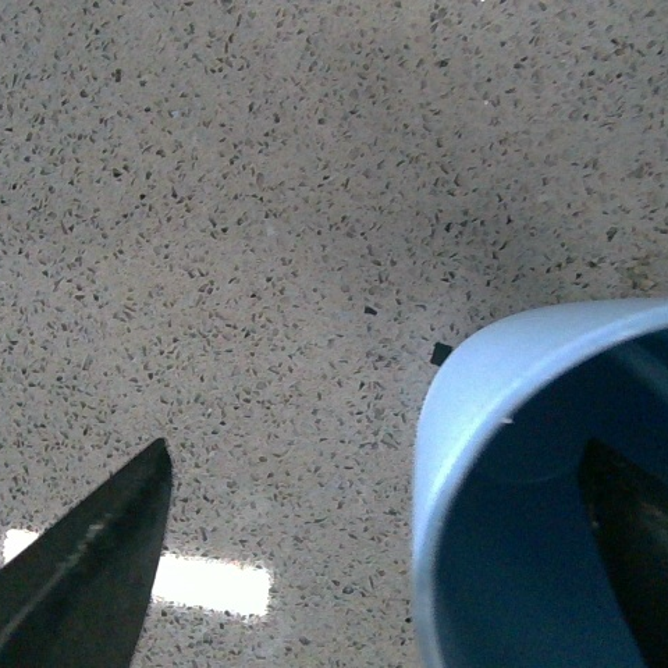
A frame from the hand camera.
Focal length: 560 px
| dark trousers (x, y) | can't see any dark trousers |
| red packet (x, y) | no red packet visible |
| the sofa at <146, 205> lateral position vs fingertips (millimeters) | no sofa in view |
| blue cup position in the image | <457, 461> |
